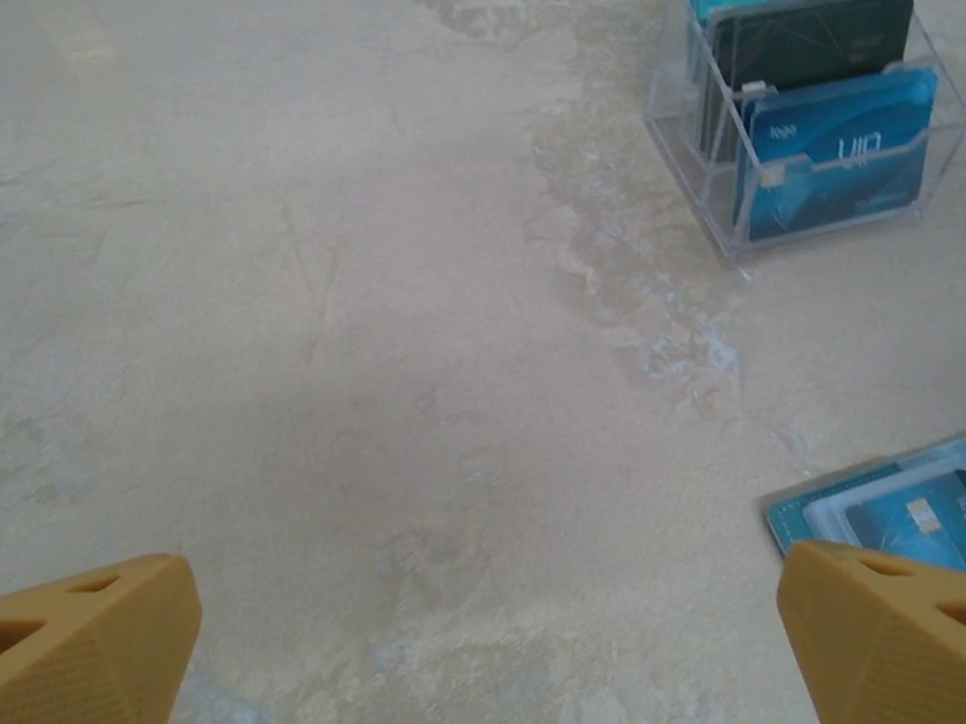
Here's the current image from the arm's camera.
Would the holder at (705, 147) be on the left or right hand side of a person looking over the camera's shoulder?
Right
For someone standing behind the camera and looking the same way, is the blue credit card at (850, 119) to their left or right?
Right
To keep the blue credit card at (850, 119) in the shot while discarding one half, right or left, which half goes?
Left
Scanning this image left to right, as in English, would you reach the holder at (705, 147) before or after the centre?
After
